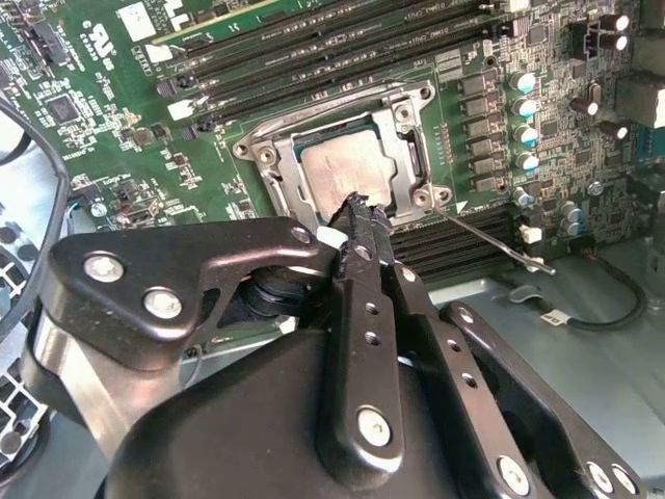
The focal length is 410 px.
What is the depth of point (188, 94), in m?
0.186
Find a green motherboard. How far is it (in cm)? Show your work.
Location: (197, 111)
Endpoints: (43, 129), (643, 129)
Size in pixels = 643 - 43 = 600 px
True size ≈ 30.0 cm
Depth = focal length · true size / size in pixels = 410 · 30.0 / 600 = 20.5 cm
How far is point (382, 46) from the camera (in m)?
0.184
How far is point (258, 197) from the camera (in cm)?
22.3
